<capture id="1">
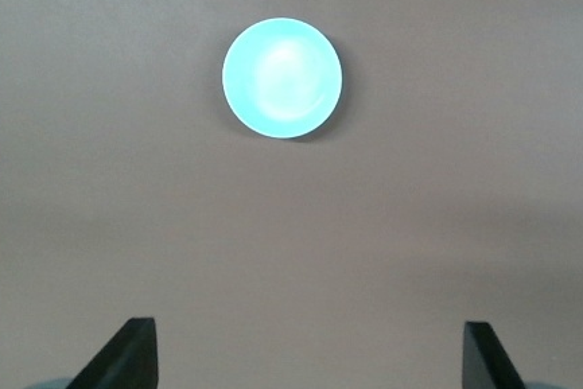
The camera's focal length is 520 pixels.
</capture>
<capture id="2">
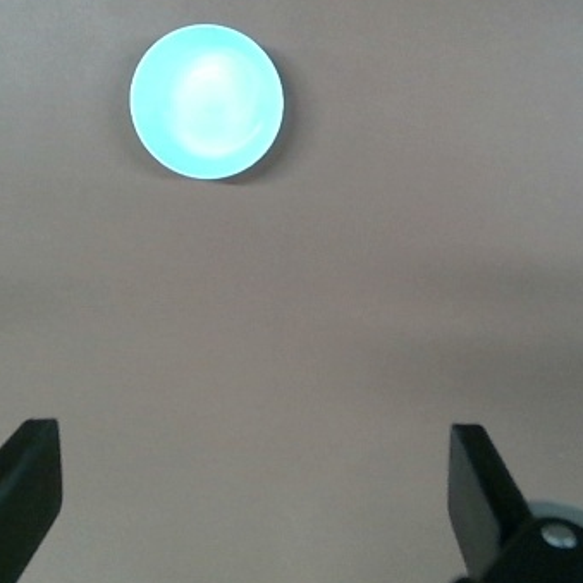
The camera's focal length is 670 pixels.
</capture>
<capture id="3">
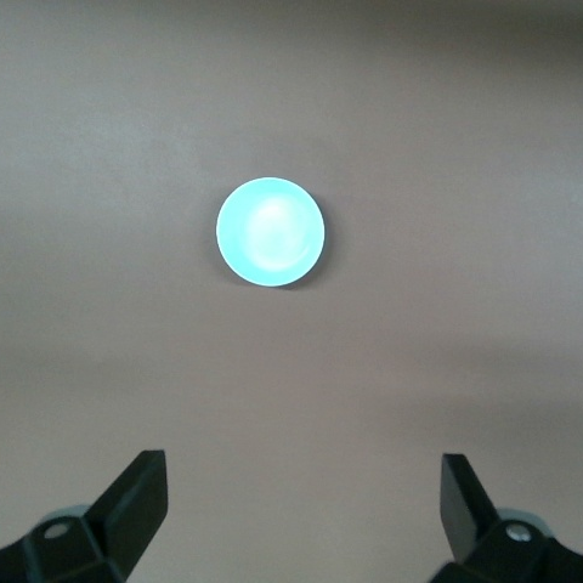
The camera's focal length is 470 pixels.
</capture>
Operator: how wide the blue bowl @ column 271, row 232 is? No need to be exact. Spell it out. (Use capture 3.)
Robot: Twelve centimetres.
